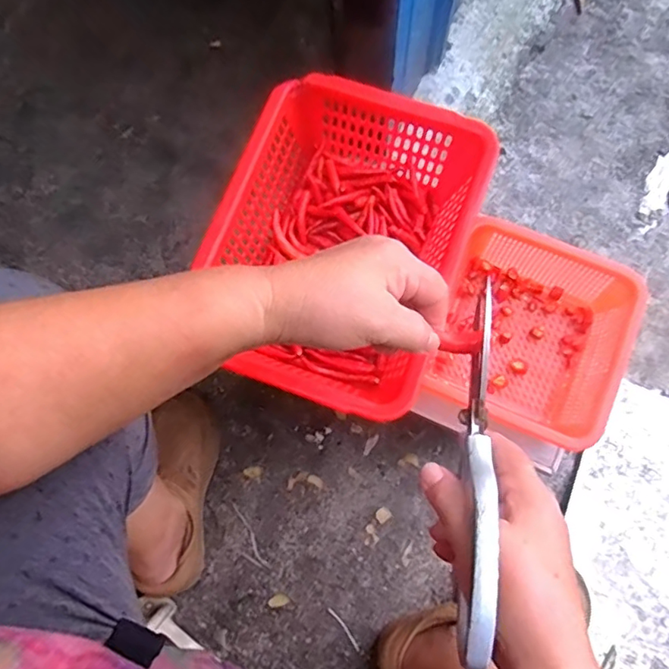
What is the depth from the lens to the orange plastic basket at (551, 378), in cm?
50.8
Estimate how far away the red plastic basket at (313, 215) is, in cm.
51.6
